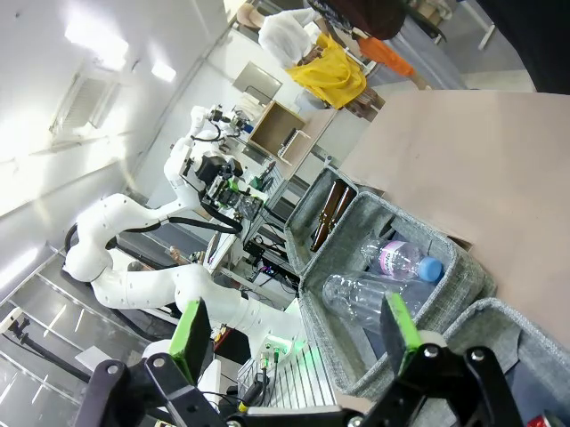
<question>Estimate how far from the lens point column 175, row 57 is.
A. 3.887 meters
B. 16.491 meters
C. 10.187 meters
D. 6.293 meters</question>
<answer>A</answer>
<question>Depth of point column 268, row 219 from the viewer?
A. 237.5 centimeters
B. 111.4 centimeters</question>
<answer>A</answer>
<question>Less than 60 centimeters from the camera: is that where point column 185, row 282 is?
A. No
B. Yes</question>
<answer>A</answer>
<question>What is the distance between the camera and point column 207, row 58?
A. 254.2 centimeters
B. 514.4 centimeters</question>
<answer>B</answer>
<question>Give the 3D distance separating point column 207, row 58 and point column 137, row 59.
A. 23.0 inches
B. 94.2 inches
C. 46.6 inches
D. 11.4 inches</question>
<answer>B</answer>
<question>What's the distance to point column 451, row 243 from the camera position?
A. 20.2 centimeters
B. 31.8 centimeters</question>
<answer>B</answer>
